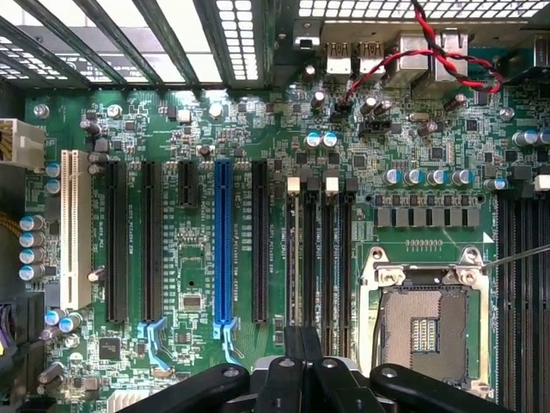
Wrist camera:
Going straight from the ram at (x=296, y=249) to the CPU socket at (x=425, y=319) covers 8.6 cm.
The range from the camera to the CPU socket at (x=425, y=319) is 19.5 cm.
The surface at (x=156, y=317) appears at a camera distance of 18.9 cm.
